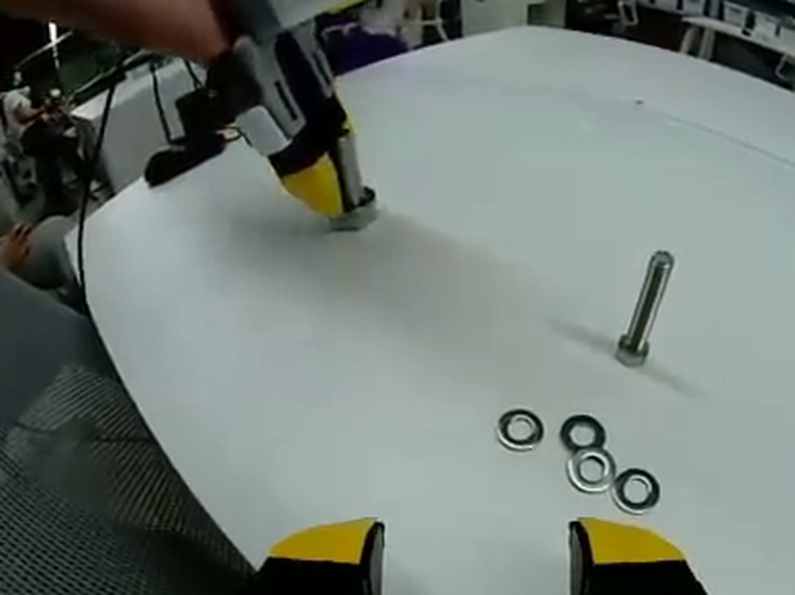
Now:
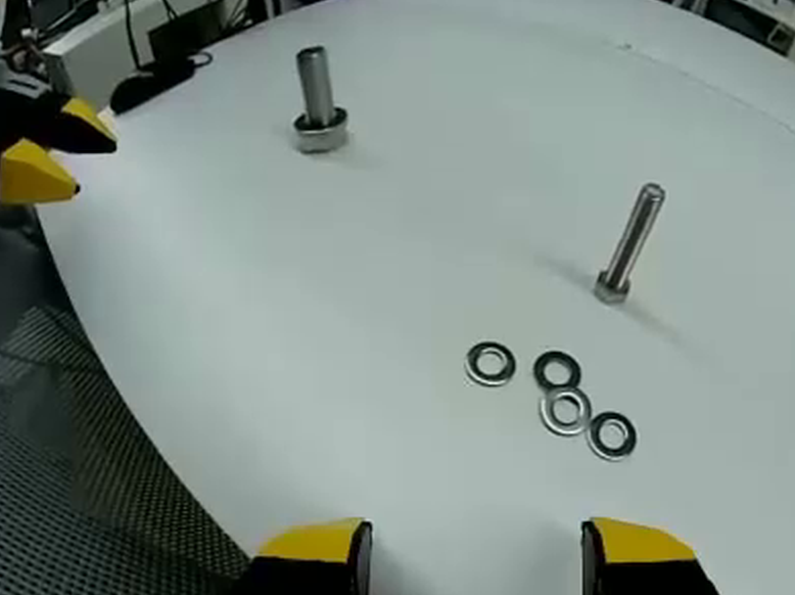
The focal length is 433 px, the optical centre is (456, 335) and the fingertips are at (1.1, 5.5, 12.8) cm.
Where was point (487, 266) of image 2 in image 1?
[512, 337]
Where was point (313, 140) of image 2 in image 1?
[343, 219]
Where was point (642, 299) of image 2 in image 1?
[660, 360]
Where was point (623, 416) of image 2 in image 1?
[646, 471]
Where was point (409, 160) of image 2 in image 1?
[435, 237]
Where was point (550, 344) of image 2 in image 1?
[576, 408]
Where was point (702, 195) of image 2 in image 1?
[715, 248]
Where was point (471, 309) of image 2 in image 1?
[495, 379]
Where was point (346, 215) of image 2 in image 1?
[376, 293]
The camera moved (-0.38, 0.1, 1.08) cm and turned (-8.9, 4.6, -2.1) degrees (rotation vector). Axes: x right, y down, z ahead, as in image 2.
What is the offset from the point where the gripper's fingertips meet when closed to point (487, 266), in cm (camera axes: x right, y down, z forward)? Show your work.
Match in image 1: (512, 337)
Lens distortion: small
With the camera's turn undone = (512, 337) rotated by (8.9, -4.6, 2.1) degrees = (478, 271)
Parallax in x = 478 - 487 = -9 px, too small to triangulate
Estimated depth ~ 20.3 cm
Right of the camera = (x - centre x) * depth / focal length = (487 - 456) * 20.3 / 433 = 1.5 cm
Down from the camera = (y - centre y) * depth / focal length = (266 - 335) * 20.3 / 433 = -3.2 cm
Offset = (right, down, depth) - fingertips = (1.5, -3.2, 20.3) - (1.1, 5.5, 12.8) = (0.4, -8.7, 7.5) cm
Is that point where the fingertips would close? no
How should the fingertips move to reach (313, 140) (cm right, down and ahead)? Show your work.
Match in image 1: (343, 219)
Lens distortion: too large to triangulate
Estimated depth ~ 24.8 cm
Right of the camera ~ -9.2 cm
Down from the camera ~ -12.6 cm
Offset = (right, down, depth) - fingertips = (-9.2, -12.6, 24.8) - (1.1, 5.5, 12.8) = (-10.3, -18.1, 12.0) cm
Is that point where the fingertips would close? no
